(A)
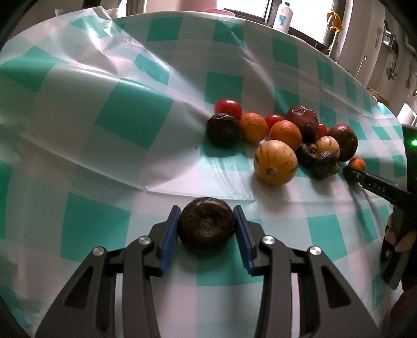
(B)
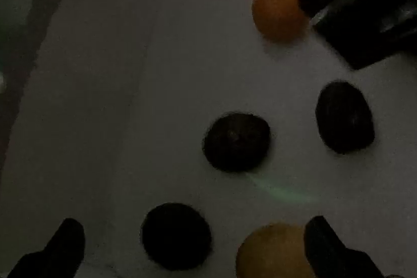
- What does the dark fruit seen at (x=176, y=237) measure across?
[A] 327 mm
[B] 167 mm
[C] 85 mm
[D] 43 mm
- D
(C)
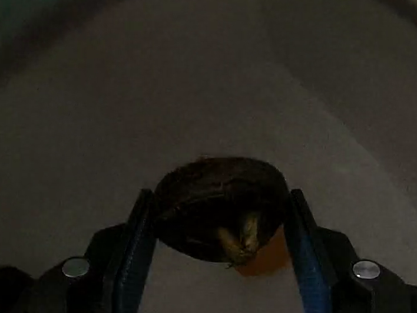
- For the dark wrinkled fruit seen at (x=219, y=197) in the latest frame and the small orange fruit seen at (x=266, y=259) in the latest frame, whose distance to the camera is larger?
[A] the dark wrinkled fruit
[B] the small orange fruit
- B
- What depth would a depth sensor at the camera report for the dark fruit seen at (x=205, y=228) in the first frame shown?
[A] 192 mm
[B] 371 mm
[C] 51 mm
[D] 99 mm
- D
